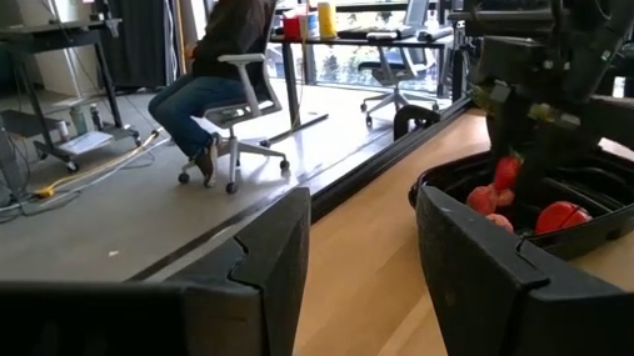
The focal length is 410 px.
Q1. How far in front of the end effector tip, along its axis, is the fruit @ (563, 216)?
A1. 0.217 m

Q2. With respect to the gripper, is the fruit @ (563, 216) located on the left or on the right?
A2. Right

